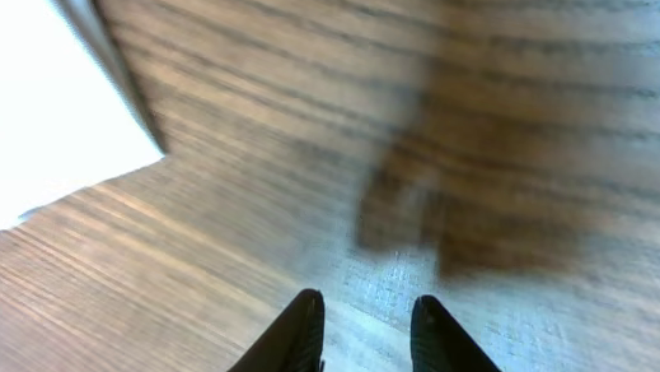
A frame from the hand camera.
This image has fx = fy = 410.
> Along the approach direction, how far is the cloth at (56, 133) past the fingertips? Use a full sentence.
In the pointing direction, the distance still to close between the jaws and the cloth at (56, 133) is 2.9 cm.
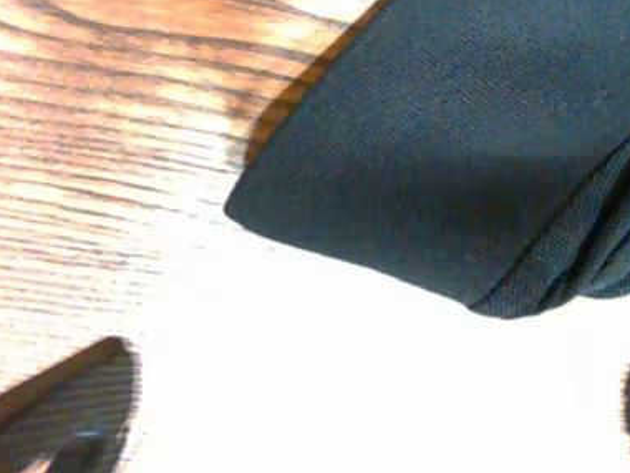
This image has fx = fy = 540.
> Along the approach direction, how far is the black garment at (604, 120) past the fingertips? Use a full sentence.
In the pointing direction, the distance still to close between the jaws and the black garment at (604, 120) is 5.8 cm.
